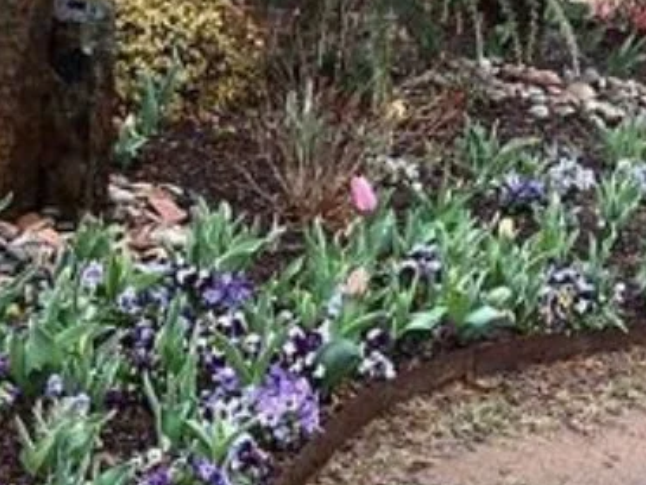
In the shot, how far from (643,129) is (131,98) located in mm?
1794

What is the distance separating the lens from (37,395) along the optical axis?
3697 mm

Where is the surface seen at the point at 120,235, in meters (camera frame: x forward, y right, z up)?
(4.72, -0.51, 0.02)

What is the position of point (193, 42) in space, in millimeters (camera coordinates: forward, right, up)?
(6259, -432, 668)

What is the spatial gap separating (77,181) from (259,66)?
1886 millimetres

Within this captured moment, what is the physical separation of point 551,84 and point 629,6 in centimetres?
167

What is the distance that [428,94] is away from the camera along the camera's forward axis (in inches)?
269

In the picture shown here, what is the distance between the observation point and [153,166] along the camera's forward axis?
18.5ft

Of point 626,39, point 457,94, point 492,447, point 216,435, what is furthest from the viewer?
point 626,39

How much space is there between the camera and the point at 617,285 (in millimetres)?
5159

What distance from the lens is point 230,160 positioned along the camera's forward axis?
19.1 ft

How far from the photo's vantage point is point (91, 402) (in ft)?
12.0

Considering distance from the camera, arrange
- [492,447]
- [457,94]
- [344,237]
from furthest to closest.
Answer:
[457,94]
[344,237]
[492,447]

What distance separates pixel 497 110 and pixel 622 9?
2.20m

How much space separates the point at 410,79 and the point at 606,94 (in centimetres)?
83

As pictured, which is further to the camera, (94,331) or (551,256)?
(551,256)

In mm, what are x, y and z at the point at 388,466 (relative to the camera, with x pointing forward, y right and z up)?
(4140, 142, -492)

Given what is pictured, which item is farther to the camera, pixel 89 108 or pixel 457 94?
pixel 457 94

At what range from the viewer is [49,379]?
3.69m

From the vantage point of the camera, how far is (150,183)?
17.9 feet

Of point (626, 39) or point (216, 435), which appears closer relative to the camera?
point (216, 435)

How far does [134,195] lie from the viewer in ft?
17.2

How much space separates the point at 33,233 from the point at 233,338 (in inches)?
30.7
